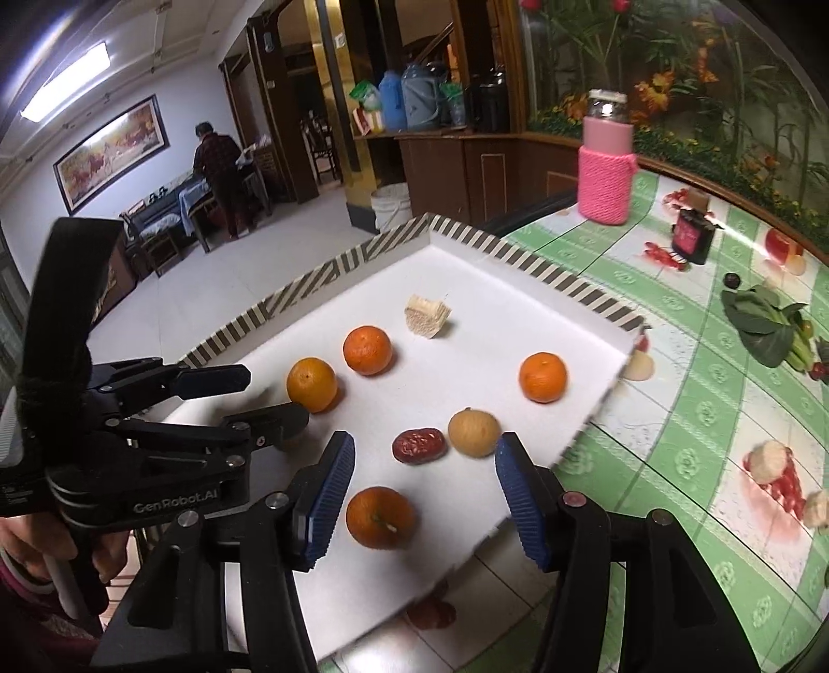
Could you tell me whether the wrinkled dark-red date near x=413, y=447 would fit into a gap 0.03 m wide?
Yes

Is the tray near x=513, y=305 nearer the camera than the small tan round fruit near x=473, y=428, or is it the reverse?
The small tan round fruit

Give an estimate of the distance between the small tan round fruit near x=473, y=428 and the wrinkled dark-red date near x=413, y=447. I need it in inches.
1.3 in

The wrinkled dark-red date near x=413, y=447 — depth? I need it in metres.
0.163 m

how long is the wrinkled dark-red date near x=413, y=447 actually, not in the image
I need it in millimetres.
29 mm

